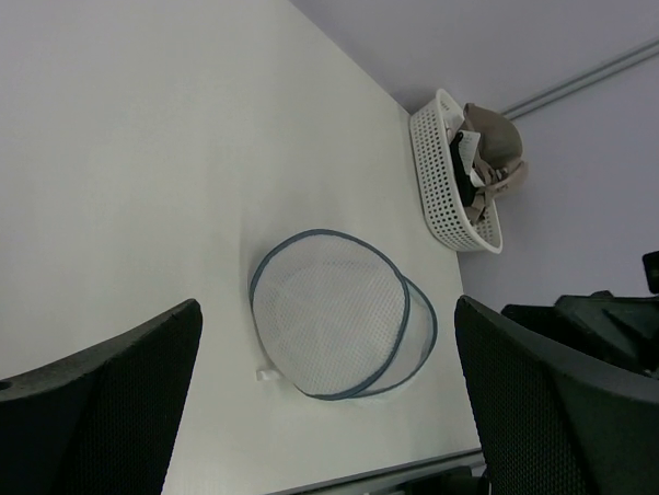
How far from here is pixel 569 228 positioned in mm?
876

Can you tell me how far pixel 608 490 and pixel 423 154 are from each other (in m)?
0.857

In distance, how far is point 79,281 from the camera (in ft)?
1.052

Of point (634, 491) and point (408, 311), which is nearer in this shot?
point (634, 491)

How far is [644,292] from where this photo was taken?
2.509ft

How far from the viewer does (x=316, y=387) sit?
16.04 inches

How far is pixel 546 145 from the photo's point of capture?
953 mm

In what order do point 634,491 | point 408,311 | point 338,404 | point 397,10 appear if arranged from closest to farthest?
1. point 634,491
2. point 408,311
3. point 338,404
4. point 397,10

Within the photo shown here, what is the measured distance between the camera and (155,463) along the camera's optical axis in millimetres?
110

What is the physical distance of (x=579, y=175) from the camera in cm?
89.2

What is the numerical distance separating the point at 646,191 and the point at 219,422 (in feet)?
2.824

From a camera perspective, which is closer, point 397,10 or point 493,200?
point 397,10

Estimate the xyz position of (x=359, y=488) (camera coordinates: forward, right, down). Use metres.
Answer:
(0.493, 0.035, 0.282)

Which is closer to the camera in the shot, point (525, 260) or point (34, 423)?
point (34, 423)

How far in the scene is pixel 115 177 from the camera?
0.367 metres

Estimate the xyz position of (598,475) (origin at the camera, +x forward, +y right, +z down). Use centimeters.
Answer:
(6.9, 4.4, 3.8)

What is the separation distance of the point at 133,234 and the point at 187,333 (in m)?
0.265

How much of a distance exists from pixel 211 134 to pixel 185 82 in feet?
0.198

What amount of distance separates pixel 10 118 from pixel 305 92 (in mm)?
412

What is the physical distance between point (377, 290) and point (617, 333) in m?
0.198

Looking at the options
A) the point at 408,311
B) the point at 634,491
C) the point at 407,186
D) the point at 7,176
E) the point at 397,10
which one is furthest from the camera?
the point at 407,186

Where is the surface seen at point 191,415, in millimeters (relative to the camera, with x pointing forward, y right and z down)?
(359, -117, 142)

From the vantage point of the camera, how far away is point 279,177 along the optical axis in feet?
1.778
